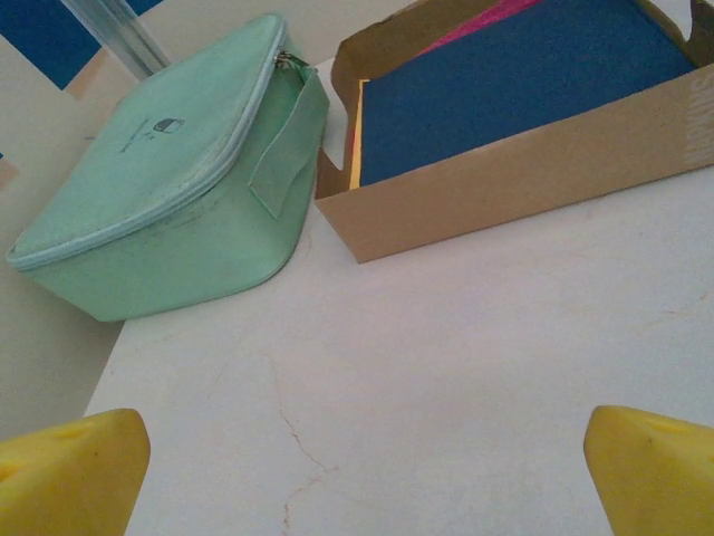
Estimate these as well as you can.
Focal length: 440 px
Q: What's the left/right, up/down, in/out move that gets the jaws onto the box located at x=653, y=134?
[A] right: 13.2 cm; up: 4.1 cm; forward: 13.7 cm
[B] left: 13.2 cm; up: 4.1 cm; forward: 13.7 cm
[C] left: 13.2 cm; down: 4.1 cm; forward: 13.7 cm
[D] right: 13.2 cm; down: 4.1 cm; forward: 13.7 cm
A: A
Q: Camera-to-bag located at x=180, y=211 range?
[A] 26.9 cm
[B] 15.6 cm
A: A
Q: gripper has to go left to reach the bag?
[A] No
[B] Yes
A: B
